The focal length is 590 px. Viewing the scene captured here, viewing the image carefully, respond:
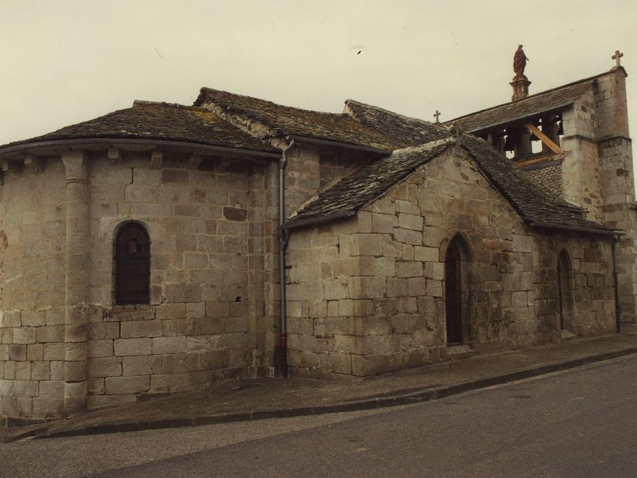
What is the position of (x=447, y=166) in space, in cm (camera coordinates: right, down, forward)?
(258, -146, 1174)

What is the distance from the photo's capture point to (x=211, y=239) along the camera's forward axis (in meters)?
11.3

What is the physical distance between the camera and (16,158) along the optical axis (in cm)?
1087

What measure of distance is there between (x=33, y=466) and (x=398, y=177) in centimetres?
710

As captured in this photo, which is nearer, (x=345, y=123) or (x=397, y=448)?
(x=397, y=448)

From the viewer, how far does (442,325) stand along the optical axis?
11.2 meters

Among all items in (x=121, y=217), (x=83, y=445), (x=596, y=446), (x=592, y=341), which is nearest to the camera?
(x=596, y=446)

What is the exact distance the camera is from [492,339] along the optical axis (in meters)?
12.4

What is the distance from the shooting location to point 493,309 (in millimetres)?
12493

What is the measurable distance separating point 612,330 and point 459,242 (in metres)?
7.69

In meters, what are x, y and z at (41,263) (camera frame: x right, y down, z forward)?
(-4.95, 0.45, 10.65)

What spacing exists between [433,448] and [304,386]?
446cm

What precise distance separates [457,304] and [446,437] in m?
6.04

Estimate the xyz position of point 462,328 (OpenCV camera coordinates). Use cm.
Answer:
(297, 183, 1208)

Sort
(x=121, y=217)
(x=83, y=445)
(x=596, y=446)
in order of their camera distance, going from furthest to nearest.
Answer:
(x=121, y=217)
(x=83, y=445)
(x=596, y=446)

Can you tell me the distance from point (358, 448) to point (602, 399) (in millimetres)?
3808

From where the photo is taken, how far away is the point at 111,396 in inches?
405

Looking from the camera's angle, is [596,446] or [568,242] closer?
[596,446]

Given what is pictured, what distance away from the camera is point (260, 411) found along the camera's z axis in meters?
8.35

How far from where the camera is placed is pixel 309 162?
1211 centimetres

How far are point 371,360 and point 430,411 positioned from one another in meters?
2.28

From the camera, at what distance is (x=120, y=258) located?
35.2 feet

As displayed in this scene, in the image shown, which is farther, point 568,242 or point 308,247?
point 568,242
